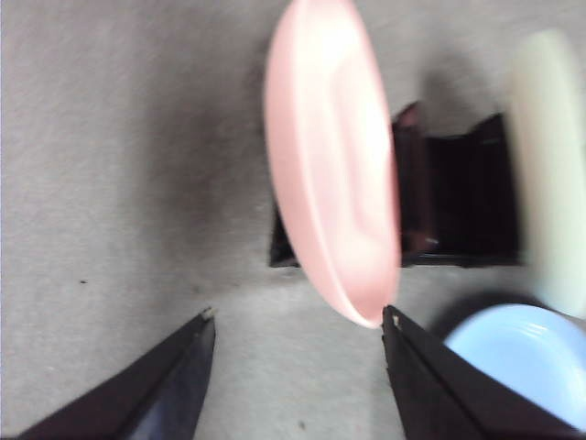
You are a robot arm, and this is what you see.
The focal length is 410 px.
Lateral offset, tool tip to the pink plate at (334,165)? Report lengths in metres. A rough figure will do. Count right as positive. 0.02
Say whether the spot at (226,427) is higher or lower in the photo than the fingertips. lower
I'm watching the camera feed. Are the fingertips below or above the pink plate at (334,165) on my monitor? below
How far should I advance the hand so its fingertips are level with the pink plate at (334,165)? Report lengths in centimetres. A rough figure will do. 18
